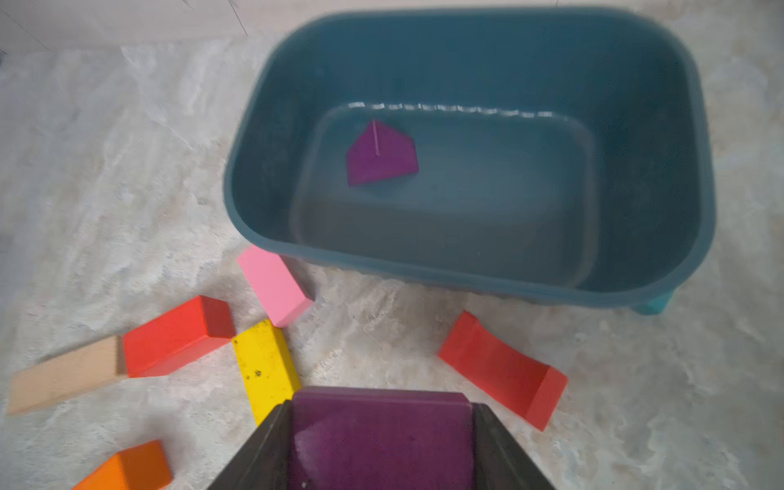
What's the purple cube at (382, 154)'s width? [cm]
5.4 centimetres
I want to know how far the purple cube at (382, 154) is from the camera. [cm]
19.7 centimetres
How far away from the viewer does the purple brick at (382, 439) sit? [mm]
86 millimetres
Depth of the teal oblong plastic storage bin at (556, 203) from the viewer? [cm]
19.4 centimetres
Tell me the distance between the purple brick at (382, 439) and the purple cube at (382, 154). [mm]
165 millimetres
